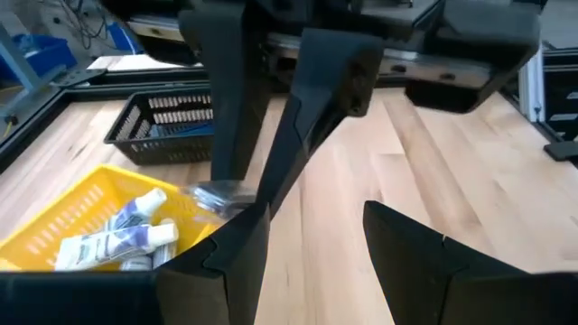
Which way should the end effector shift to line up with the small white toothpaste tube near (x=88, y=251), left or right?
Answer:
Should be left.
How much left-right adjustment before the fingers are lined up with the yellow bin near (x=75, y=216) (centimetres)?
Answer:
21.6 cm to the left.
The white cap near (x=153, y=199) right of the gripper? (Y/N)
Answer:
N
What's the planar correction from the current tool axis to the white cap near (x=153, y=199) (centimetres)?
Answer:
To center the white cap near (x=153, y=199) on the tool axis, the gripper moves 13.6 cm to the left and 6.4 cm down.
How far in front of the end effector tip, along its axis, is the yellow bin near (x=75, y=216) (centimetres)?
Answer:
It's 14.4 cm.
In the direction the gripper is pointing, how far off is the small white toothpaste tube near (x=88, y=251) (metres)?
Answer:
About 0.105 m along the axis.
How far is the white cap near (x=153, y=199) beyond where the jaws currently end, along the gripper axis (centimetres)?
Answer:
About 14.2 cm along the axis.
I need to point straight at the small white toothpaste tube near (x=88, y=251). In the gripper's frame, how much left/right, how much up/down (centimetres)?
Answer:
Move 18.0 cm to the left and 9.5 cm down.
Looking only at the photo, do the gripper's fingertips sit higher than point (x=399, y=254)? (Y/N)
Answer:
Y.
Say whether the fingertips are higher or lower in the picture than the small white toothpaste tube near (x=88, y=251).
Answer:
The fingertips are higher in the picture.
